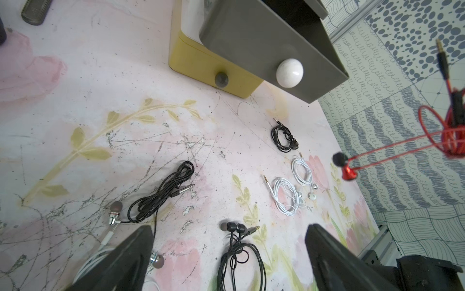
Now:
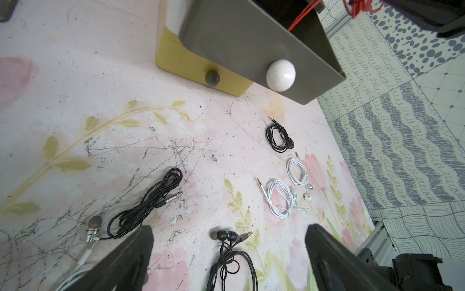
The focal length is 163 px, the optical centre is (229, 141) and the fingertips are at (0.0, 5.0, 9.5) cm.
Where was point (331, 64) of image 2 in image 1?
[335, 64]
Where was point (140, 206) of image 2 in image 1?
[156, 194]
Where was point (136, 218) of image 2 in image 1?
[153, 204]
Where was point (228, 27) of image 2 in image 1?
[244, 28]
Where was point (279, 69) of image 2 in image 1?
[288, 67]
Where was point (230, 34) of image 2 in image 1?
[246, 35]
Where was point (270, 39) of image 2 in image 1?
[279, 41]
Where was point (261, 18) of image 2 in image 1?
[273, 20]
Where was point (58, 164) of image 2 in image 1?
[84, 152]
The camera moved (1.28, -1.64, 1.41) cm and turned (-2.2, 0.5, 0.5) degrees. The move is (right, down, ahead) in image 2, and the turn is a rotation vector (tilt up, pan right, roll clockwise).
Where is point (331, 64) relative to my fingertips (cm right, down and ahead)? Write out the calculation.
Match in image 1: (335, 64)
Lens distortion: small
Corrected for the turn = (335, 64) rotated by (2.2, -0.5, -0.5) degrees = (334, 56)
Disparity in y = 56 - 64 = -8 px, too small to triangulate
Depth ≈ 22.5 cm
Right of the camera ≈ 14.1 cm
Down from the camera ≈ -10.0 cm
From the fingertips = (right, down, depth) - fingertips = (14.1, -10.0, 22.5) - (0.0, 5.0, 9.5) = (14.1, -15.0, 13.0) cm
Is that point where the fingertips would close? no
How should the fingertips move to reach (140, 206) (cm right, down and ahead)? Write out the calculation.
Match in image 1: (156, 194)
Lens distortion: small
Corrected for the turn = (156, 194) rotated by (2.2, -0.5, -0.5) degrees = (156, 188)
Disparity in y = 188 - 206 = -18 px
Pixels from centre = 188 - 141 = 47 px
Depth = (focal length * move down - pixels from centre * move ahead) / disparity = (163 * (-1.64) - 47 * 1.41) / (-18) = (-267.32 - 66.27) / (-18) = -333.59 / (-18) = 18.5 cm
Right of the camera ≈ -10.1 cm
Down from the camera ≈ 6.8 cm
From the fingertips = (right, down, depth) - fingertips = (-10.1, 6.8, 18.5) - (0.0, 5.0, 9.5) = (-10.1, 1.8, 9.0) cm
Is that point where the fingertips would close? no
